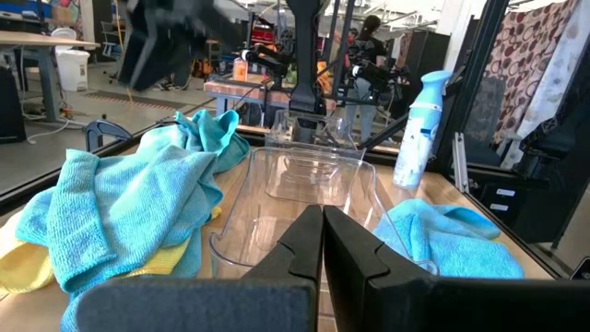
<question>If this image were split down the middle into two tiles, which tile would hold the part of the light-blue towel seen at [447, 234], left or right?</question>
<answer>Right</answer>
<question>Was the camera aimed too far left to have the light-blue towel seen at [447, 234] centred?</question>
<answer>Yes</answer>
